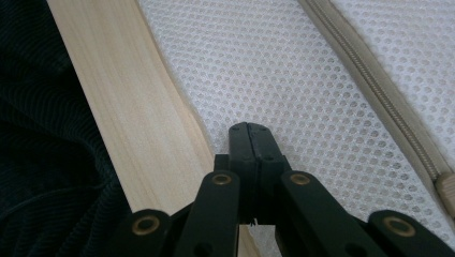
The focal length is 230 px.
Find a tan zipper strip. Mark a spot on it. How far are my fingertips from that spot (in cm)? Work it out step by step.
Where the fingertips would meet: pixel (245, 141), depth ≈ 11.2 cm
Tan zipper strip: pixel (370, 85), depth ≈ 10.7 cm
Ahead = object depth - fingertip depth = 10.7 - 11.2 = -0.5 cm
Right of the fingertips ≈ 5.7 cm
Down from the fingertips ≈ -2.6 cm
Straight-line distance = sqrt(ahead^2 + right^2 + down^2) = sqrt((-0.5)^2 + 5.7^2 + (-2.6)^2) = 6.3 cm
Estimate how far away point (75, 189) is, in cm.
15.5
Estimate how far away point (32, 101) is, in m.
0.15
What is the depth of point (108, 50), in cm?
13.4
